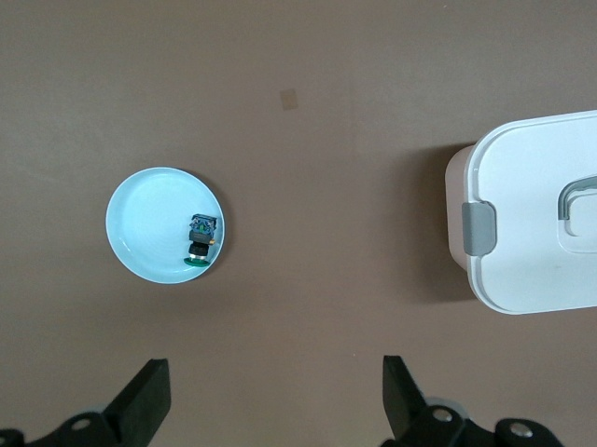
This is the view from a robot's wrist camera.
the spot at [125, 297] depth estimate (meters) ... 0.597
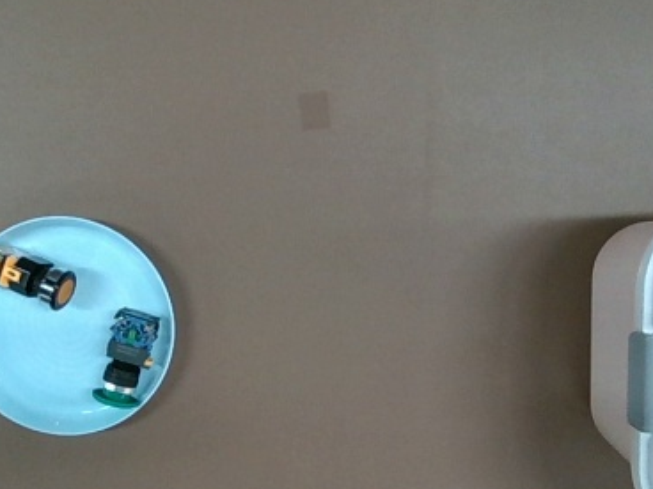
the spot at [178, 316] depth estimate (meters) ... 0.574
